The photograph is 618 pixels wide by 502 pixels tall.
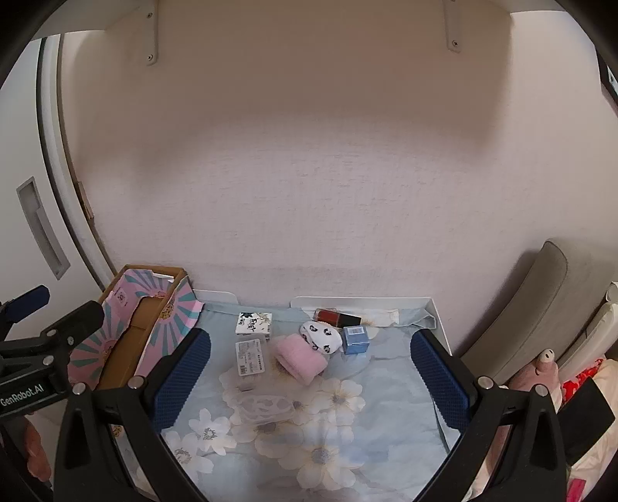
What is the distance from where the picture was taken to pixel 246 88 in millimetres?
224

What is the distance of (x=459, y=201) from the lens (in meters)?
0.282

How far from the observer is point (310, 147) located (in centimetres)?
26.8

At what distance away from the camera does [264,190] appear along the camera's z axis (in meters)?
0.312

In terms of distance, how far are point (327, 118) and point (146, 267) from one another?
0.432 metres

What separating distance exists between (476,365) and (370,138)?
0.522 metres

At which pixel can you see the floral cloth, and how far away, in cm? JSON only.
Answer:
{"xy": [340, 456], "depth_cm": 22.4}

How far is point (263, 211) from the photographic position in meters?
0.332

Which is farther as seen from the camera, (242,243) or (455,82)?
(242,243)

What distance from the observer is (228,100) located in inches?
9.21

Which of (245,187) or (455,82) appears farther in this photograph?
(245,187)

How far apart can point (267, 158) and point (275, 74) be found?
0.361ft

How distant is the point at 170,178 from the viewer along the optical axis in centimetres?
30.6

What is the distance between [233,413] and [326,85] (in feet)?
1.405

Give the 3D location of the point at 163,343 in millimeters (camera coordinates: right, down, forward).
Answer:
(-234, 130, 314)

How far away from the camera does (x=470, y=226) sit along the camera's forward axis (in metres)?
0.301

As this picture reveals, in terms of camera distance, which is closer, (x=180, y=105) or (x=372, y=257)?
(x=180, y=105)

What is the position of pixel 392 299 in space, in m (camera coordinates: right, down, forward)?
(0.145, 0.067, 0.399)
